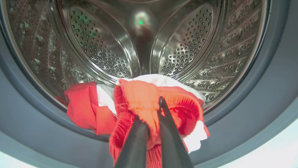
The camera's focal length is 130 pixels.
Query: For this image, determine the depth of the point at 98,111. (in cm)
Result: 19.7
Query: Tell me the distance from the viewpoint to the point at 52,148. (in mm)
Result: 160
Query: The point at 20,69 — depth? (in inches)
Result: 6.1
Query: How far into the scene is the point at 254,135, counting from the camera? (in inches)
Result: 5.1
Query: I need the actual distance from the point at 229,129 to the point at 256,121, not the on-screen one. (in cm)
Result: 3.6
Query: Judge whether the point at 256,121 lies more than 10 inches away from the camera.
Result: No.
